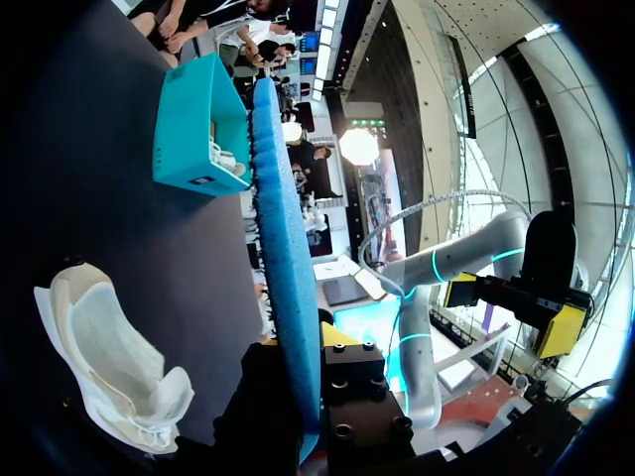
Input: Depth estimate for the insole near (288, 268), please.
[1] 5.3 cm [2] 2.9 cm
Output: [1]
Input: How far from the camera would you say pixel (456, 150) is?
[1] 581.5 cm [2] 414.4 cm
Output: [2]
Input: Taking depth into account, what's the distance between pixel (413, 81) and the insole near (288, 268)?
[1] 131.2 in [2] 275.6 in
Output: [2]
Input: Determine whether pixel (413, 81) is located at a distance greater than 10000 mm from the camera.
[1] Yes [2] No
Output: [2]
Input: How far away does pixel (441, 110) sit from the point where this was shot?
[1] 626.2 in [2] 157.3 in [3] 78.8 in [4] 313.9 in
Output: [2]
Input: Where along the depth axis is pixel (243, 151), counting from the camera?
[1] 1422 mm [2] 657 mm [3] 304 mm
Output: [2]
